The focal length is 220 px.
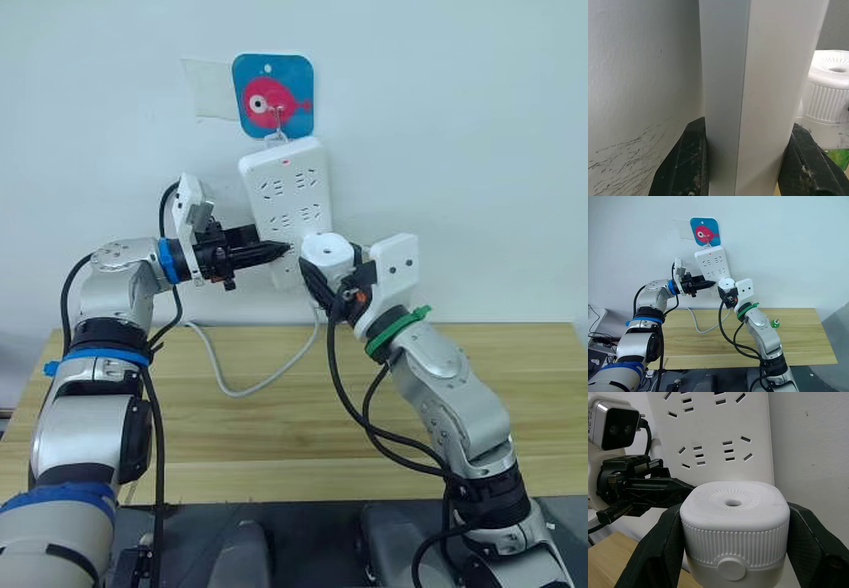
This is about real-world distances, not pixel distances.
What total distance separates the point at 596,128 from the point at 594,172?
0.062ft

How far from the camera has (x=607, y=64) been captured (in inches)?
2.75

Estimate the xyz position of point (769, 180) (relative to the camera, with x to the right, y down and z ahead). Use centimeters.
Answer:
(1.9, 3.0, 7.9)

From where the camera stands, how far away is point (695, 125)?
82mm

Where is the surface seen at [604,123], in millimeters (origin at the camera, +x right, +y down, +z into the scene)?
(-40, 9, 76)

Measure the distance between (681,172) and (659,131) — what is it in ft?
0.160

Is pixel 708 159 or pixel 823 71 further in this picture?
pixel 823 71

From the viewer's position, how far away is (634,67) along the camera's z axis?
7.9 cm

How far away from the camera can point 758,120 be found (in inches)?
2.45

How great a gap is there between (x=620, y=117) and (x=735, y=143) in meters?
0.045

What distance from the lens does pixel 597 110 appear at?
72 mm

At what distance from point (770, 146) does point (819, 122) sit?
2.20 inches

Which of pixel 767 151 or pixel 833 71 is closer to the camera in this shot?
pixel 767 151

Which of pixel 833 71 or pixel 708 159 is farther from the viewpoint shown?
pixel 833 71

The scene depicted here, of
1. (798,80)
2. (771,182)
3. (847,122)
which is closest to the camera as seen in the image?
(798,80)

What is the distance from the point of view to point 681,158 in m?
0.066

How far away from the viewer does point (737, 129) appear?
0.063 m

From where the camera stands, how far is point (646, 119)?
9.5 cm

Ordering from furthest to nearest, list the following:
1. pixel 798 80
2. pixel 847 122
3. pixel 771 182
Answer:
pixel 847 122 → pixel 771 182 → pixel 798 80

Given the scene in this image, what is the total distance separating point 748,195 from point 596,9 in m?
0.079

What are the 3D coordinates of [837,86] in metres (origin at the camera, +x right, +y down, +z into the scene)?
(0.057, -0.006, 0.103)

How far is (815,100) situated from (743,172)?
5.8 cm

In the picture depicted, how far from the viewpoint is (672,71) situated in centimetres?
9.8
